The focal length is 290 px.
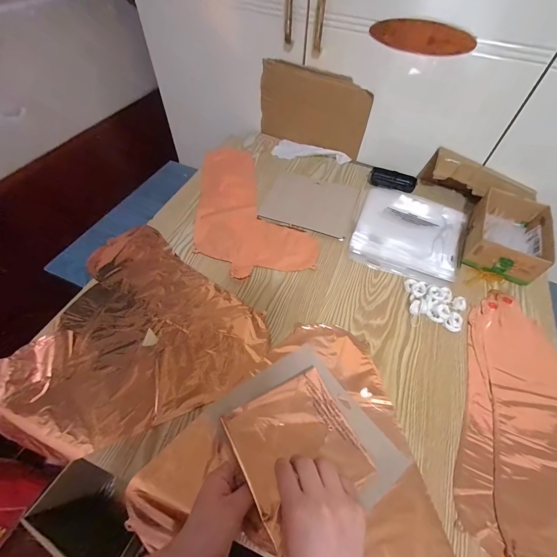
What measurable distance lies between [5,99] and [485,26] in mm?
1042

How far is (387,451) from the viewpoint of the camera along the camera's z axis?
359 millimetres

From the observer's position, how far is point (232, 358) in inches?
18.07

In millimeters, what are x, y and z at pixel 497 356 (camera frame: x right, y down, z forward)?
(359, 129, 474)

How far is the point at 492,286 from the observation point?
0.558 m

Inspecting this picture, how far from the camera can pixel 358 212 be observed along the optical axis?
664 millimetres

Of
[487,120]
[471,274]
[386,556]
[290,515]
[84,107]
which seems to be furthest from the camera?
[84,107]

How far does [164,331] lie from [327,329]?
0.267 metres

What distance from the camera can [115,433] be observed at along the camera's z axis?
1.296ft

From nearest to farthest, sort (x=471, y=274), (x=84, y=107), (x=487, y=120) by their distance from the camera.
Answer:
1. (x=471, y=274)
2. (x=487, y=120)
3. (x=84, y=107)

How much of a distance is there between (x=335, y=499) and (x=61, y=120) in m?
1.115

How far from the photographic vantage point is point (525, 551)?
0.335 m

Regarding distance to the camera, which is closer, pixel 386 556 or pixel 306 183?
pixel 386 556

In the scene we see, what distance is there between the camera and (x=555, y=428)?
0.405 m

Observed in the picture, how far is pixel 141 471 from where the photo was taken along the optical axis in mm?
372

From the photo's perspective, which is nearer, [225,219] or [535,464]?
[535,464]

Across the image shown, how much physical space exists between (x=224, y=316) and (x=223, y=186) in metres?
0.354

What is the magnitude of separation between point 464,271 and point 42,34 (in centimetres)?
108.6

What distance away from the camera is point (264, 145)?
806 mm

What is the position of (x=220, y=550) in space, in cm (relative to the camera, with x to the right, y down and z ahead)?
(-5.7, 26.8, 29.2)

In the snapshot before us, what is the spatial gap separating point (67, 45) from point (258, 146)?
1.832 feet

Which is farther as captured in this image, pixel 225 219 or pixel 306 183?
pixel 306 183

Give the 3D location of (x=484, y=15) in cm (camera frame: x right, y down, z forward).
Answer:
(40.2, -51.4, 56.4)
